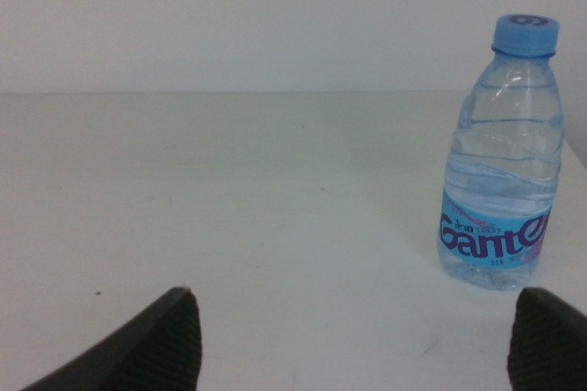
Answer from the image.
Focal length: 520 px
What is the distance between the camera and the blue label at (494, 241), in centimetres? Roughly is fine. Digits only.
31
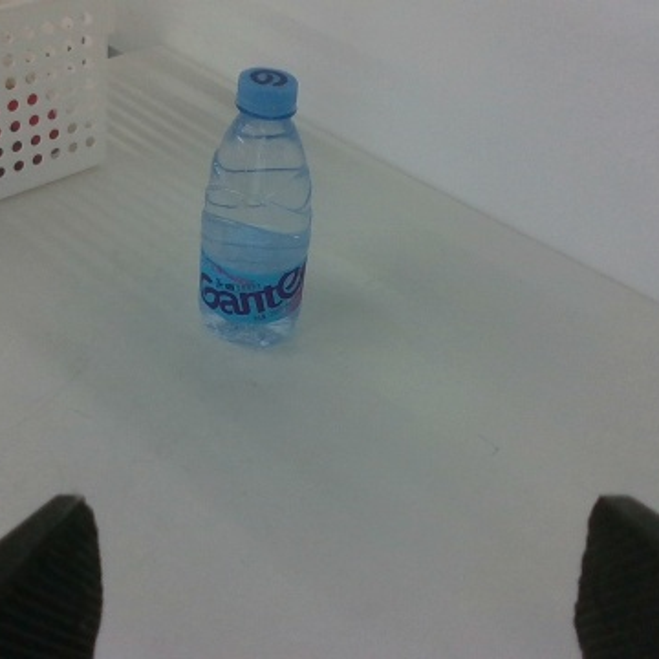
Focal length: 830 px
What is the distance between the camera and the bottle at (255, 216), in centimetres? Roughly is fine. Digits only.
45
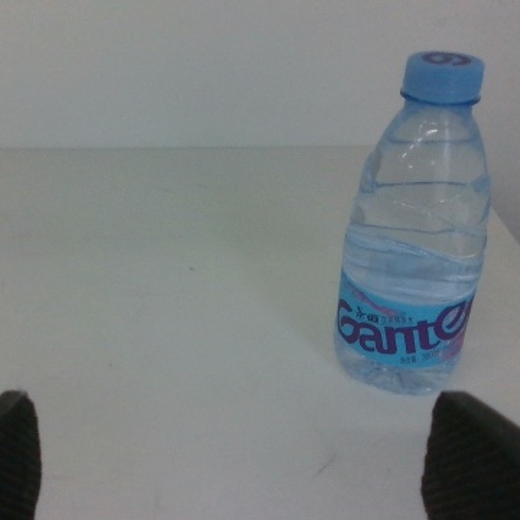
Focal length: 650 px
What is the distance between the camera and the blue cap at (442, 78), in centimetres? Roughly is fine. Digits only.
26
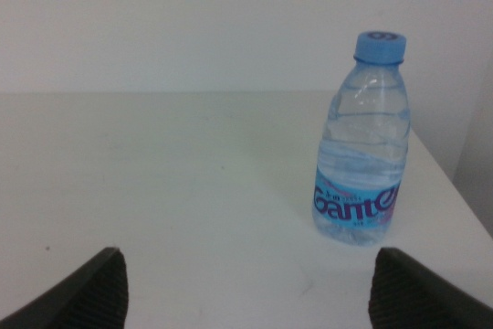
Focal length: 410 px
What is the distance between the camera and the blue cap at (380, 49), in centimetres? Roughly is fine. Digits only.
26
